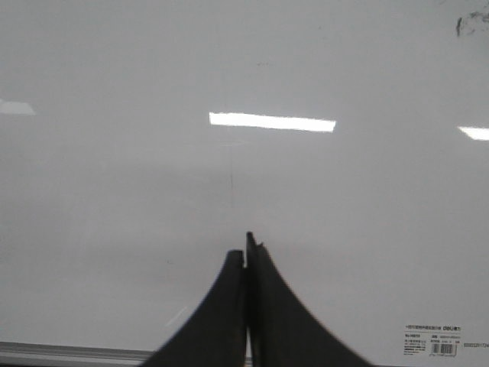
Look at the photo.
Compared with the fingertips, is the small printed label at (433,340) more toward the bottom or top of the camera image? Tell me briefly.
The small printed label at (433,340) is nearer the bottom of the camera image than the fingertips.
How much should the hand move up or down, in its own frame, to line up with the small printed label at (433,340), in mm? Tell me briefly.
Shift 177 millimeters down.
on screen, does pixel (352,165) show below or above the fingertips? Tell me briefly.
In the shot, pixel (352,165) is above the fingertips.
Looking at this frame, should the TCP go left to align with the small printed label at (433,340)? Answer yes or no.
No
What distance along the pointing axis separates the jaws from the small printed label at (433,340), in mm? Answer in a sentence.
Ignoring sideways offset, the small printed label at (433,340) is ahead of the fingertips along the gripper's pointing direction by 158 millimeters.
